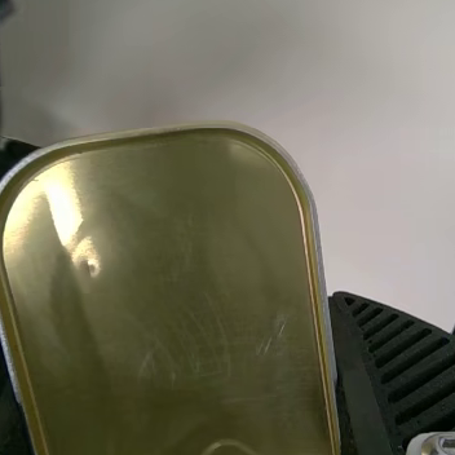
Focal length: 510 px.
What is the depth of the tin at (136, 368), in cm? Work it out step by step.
Physical span: about 5.4 cm
Opposite edges: (13, 383), (331, 346)
Span in pixels = sqrt((331 - 13)^2 + (383 - 346)^2) = 320 px
Depth = focal length * physical span / span in pixels = 510 * 5.4 / 320 = 8.6 cm
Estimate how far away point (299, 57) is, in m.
0.306
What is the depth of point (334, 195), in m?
0.306
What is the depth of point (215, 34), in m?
0.298
